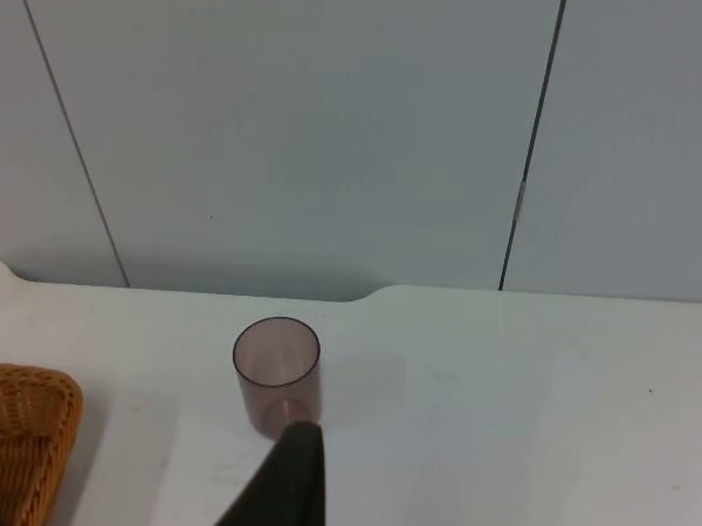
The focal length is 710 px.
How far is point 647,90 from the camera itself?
552 millimetres

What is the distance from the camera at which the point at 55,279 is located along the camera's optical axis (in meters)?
0.81

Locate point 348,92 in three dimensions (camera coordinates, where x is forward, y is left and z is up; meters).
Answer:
(0.582, 0.002, 0.138)

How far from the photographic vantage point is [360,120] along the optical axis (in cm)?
60.1

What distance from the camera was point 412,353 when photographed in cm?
69.1

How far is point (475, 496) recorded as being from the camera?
1.912ft

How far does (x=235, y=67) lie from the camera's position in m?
0.58

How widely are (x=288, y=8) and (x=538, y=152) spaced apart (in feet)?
0.78

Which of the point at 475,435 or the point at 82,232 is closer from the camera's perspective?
the point at 475,435

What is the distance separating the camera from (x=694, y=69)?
534mm

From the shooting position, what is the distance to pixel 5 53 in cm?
59.2

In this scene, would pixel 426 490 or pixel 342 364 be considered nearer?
pixel 426 490

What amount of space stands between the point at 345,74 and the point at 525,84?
0.14 m

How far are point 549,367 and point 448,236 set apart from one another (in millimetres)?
157

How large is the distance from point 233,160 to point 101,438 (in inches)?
10.73

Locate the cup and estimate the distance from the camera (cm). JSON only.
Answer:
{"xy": [276, 371], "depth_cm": 62.1}

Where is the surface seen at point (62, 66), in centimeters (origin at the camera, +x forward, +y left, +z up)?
(59.4, 23.6, 16.1)

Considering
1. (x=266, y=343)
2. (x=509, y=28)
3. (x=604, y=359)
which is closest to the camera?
(x=509, y=28)
